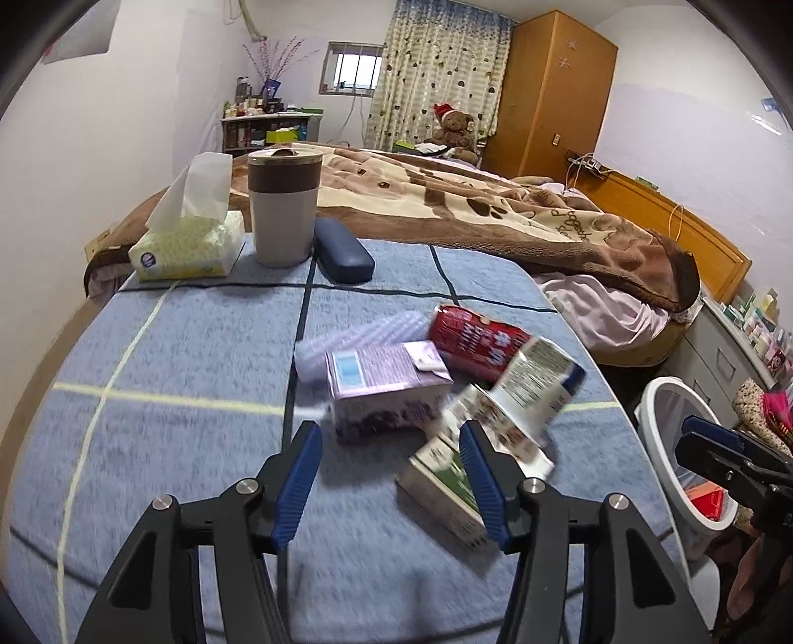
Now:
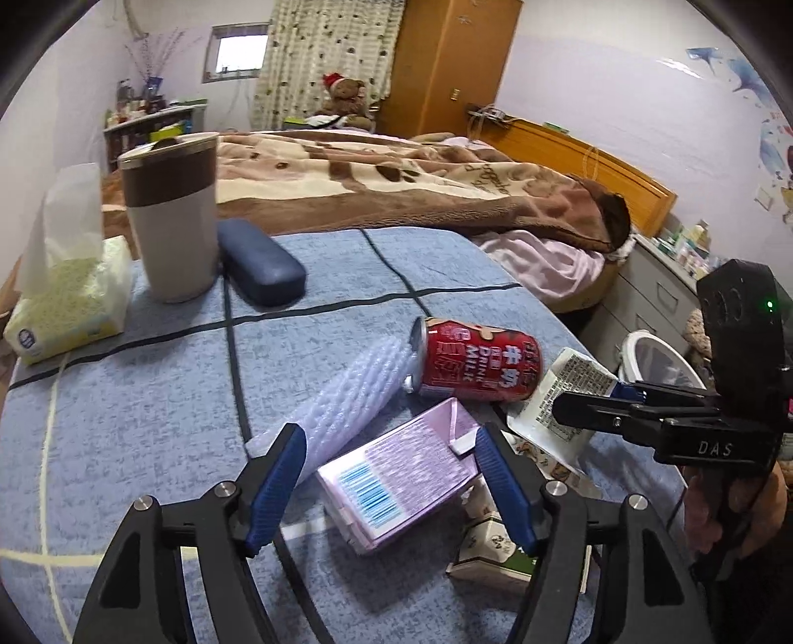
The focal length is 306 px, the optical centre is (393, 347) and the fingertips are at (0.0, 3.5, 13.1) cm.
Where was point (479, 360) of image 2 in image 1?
[472, 336]
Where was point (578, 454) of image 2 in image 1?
[542, 429]
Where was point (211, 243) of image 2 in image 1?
[308, 232]
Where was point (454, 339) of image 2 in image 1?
[457, 317]
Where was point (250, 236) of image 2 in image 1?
[339, 232]
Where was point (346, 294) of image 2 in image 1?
[400, 286]
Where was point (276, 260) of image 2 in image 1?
[354, 251]
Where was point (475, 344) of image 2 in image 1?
[473, 324]
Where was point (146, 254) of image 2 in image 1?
[257, 229]
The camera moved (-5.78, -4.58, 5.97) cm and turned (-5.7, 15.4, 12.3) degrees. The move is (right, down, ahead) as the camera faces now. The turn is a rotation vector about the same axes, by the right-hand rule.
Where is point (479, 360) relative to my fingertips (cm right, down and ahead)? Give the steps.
Same point in image 1: (472, 336)
Lens distortion: small
With the camera's turn undone = (472, 336) rotated by (5.7, -15.4, -12.3) degrees = (382, 299)
Shift in x = 382 - 479 = -97 px
Pixels from centre = 382 - 393 = -11 px
Depth = (focal length * move right - pixels from centre * move ahead) / shift = (306 * (-5.78) - (-11) * 5.97) / (-97) = (-1768.68 - (-65.67)) / (-97) = -1703.01 / (-97) = 17.6 cm
Right of the camera ≈ 5.1 cm
Down from the camera ≈ 0.8 cm
Offset = (right, down, depth) - fingertips = (5.1, 0.8, 17.6) - (0.0, 3.5, 13.1) = (5.1, -2.7, 4.5) cm
Between the fingers? no
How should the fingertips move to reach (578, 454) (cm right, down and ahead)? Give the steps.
Same point in image 1: (542, 429)
Lens distortion: too large to triangulate
Estimated depth ≈ 14.4 cm
Right of the camera ≈ 10.6 cm
Down from the camera ≈ 6.1 cm
Offset = (right, down, depth) - fingertips = (10.6, 6.1, 14.4) - (0.0, 3.5, 13.1) = (10.6, 2.6, 1.3) cm
Between the fingers? no
